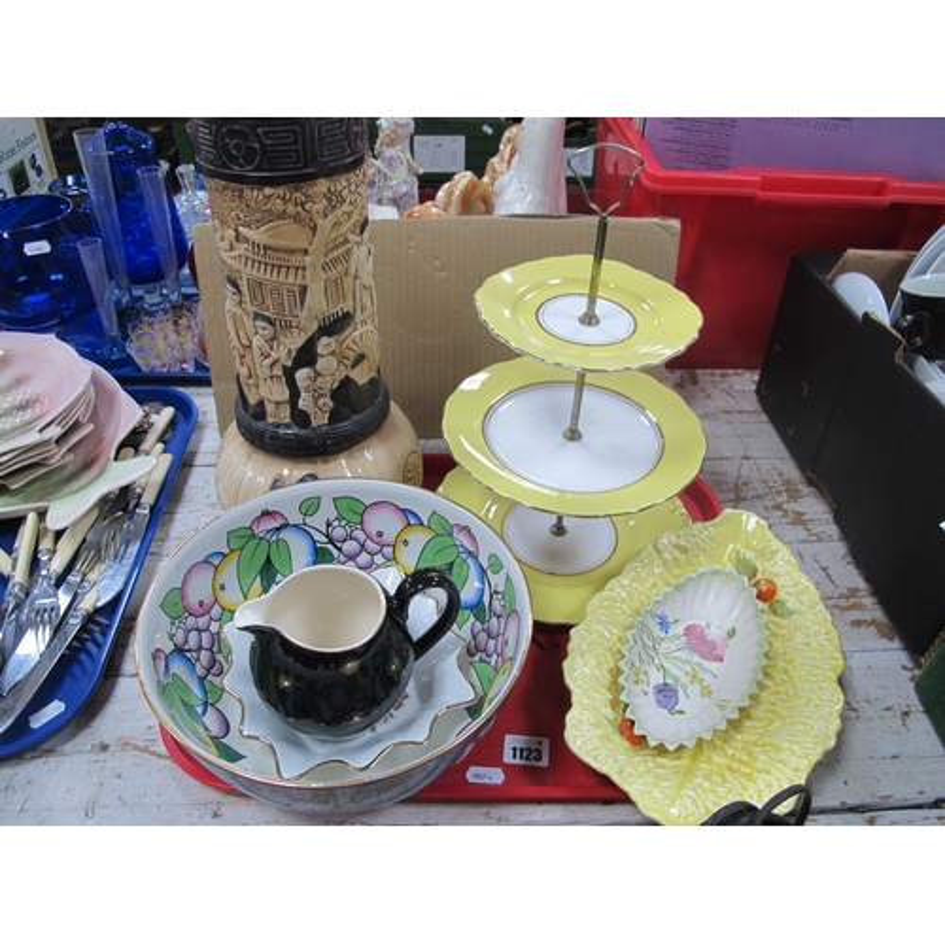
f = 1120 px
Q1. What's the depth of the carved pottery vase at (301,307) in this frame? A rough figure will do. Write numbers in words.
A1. thirty-two inches

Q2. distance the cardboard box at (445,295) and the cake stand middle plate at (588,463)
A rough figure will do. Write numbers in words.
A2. eleven inches

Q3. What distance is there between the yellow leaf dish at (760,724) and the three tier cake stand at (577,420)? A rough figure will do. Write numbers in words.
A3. ten inches

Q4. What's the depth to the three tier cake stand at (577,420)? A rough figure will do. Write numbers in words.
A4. thirty-four inches

